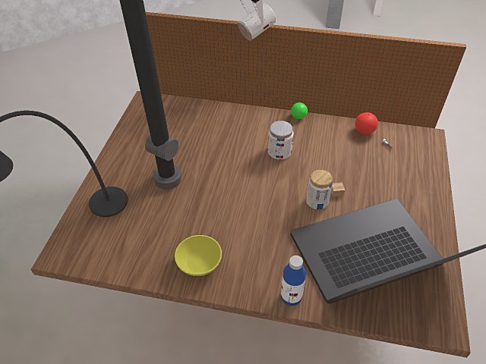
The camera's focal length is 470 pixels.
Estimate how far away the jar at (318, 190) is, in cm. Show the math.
Actual size ≈ 11.7 cm
Opposite edges: (315, 208), (323, 170)
Size in the image = sqrt((323 - 315)^2 + (208 - 170)^2) = 39 px
Depth = focal length * actual size / size in the image = 470 * 11.7 / 39 = 141.0 cm
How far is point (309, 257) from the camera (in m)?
1.25
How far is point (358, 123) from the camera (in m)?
1.56
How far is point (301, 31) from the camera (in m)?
1.61
